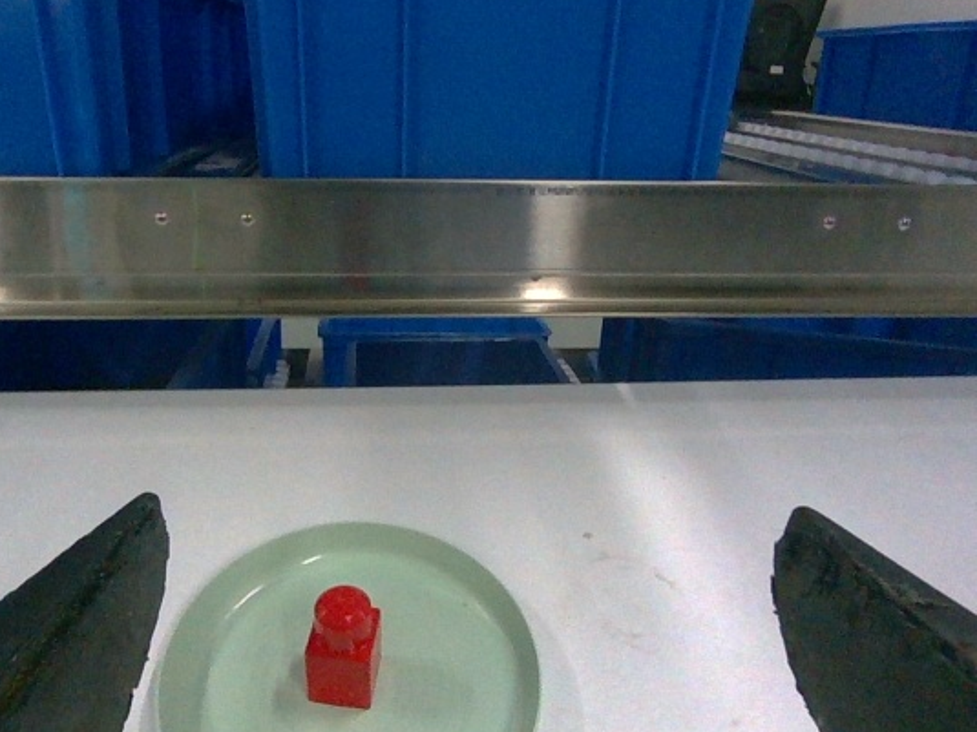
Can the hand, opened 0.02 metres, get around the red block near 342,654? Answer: no
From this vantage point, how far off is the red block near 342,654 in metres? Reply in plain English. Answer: It's about 0.327 metres away.
